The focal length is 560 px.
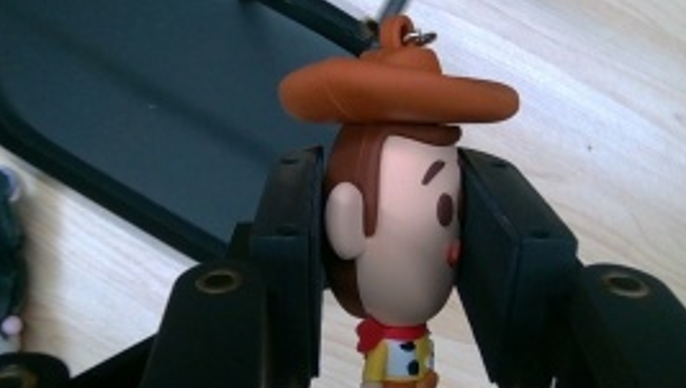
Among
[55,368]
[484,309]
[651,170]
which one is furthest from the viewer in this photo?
[651,170]

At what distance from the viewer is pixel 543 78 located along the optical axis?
31.8 cm

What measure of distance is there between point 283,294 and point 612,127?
29.3cm

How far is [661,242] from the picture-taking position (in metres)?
0.316

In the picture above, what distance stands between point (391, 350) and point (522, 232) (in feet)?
0.103

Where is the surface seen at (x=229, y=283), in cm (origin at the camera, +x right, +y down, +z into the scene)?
(-1.5, 1.2, 7.4)

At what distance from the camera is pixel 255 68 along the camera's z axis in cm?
32.3

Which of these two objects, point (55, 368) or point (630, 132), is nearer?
point (55, 368)

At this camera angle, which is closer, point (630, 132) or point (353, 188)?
point (353, 188)

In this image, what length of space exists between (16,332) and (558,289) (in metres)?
0.323

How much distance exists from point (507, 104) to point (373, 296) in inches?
1.49

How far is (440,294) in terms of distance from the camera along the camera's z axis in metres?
0.095

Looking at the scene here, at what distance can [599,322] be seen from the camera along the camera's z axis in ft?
0.216

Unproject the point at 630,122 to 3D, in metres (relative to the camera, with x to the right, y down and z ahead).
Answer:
(0.164, -0.041, 0.316)

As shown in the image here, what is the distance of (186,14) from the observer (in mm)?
325

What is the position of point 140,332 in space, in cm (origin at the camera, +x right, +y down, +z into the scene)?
(-11.9, 8.1, 32.9)

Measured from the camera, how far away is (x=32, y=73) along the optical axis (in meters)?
0.330

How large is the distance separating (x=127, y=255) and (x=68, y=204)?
4.7 cm

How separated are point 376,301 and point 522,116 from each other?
0.254 m

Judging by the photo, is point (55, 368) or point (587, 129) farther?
point (587, 129)

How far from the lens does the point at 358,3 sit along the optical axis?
0.323m

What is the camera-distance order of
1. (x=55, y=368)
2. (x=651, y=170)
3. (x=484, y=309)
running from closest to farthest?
(x=55, y=368) < (x=484, y=309) < (x=651, y=170)

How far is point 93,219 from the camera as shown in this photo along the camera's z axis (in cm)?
33.0
